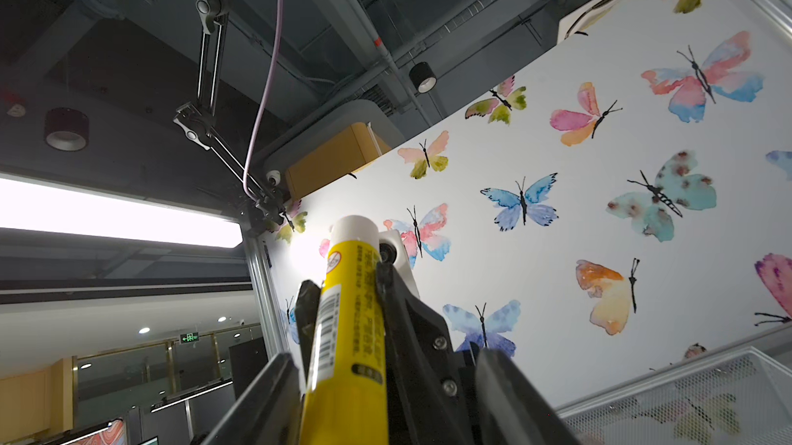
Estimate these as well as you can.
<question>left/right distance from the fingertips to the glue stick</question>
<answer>left by 10 mm</answer>
